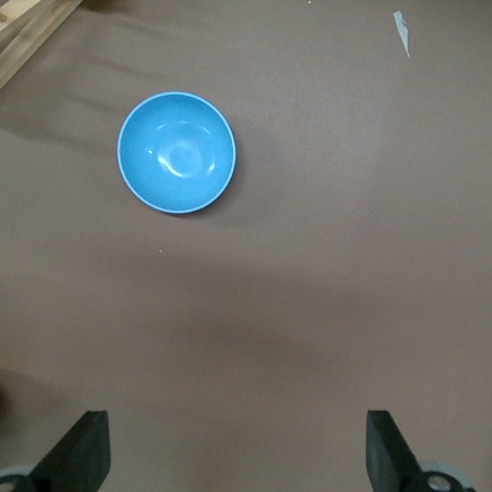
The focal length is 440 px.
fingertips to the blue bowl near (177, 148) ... 98 mm to the left, then 159 mm up, then 376 mm forward
